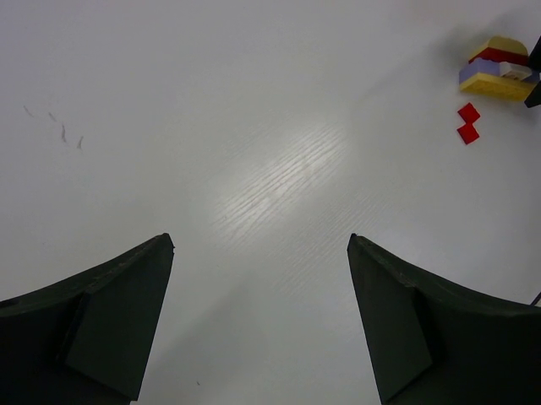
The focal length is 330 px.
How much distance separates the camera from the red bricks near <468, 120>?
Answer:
around 42.5 centimetres
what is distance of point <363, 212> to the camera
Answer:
around 37.7 centimetres
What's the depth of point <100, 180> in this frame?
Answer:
around 32.2 centimetres
